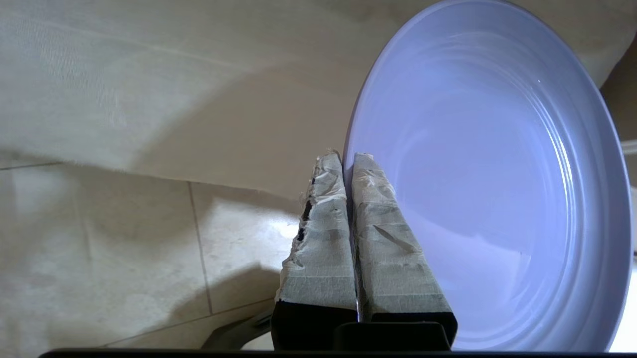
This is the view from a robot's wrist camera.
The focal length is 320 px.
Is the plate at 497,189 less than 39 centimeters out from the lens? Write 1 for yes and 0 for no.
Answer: 1
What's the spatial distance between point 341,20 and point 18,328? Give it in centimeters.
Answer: Approx. 68.4 centimeters.
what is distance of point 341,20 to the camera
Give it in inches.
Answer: Approx. 9.8 inches.
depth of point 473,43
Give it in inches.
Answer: Approx. 6.7 inches.
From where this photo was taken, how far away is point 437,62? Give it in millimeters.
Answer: Approx. 164 millimeters.
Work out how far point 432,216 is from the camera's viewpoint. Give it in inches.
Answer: Approx. 6.6 inches.
